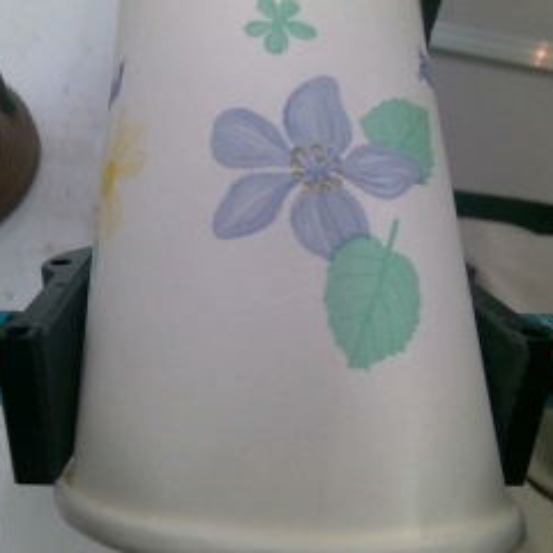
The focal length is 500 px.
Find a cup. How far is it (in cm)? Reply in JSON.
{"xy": [273, 286], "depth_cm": 6.5}
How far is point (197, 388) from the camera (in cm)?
6.3
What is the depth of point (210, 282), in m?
0.07
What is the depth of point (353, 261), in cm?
6.5
